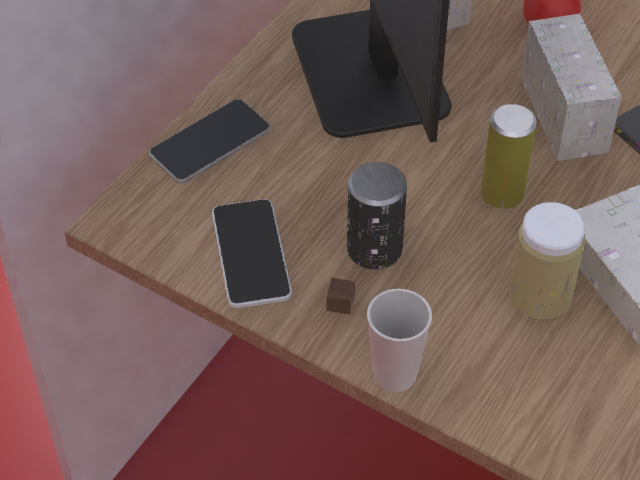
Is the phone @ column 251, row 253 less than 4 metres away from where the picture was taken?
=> Yes
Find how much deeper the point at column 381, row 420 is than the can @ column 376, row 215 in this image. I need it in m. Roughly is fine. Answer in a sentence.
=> The point at column 381, row 420 is 0.9 metres farther back.
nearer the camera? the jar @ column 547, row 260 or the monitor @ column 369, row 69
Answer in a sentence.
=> The jar is nearer the lens.
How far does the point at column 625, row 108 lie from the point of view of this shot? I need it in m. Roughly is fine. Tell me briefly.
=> About 1.8 metres from the camera.
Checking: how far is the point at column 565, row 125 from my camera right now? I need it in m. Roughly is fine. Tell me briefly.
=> About 1.7 metres.
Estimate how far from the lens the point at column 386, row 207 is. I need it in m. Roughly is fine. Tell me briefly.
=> Looks like 1.5 metres.
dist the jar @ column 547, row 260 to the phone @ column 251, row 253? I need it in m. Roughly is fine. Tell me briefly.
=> Best guess: 0.4 metres.
